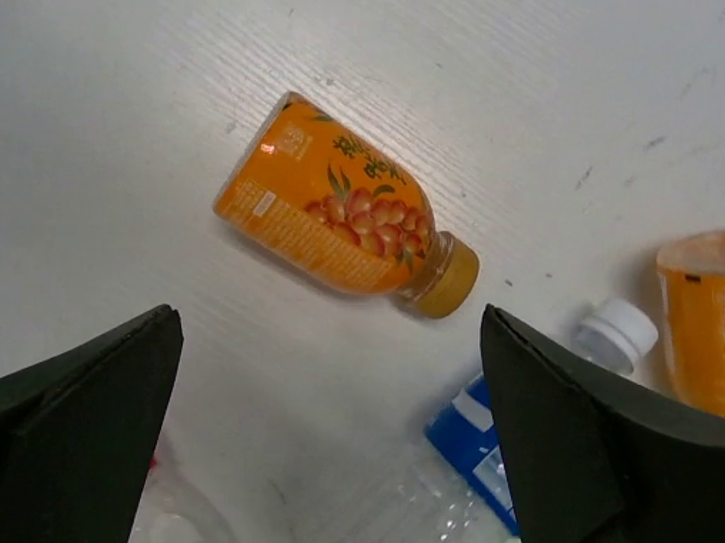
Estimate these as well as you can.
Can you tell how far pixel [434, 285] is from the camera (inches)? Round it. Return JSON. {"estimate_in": 10}
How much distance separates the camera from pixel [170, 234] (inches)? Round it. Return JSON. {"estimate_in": 11}
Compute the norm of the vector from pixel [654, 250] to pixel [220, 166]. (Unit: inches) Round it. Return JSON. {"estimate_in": 9}
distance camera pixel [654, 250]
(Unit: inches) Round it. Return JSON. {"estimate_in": 12}
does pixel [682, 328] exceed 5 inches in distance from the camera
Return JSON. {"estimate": true}
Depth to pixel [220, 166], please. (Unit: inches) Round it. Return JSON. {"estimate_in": 11}
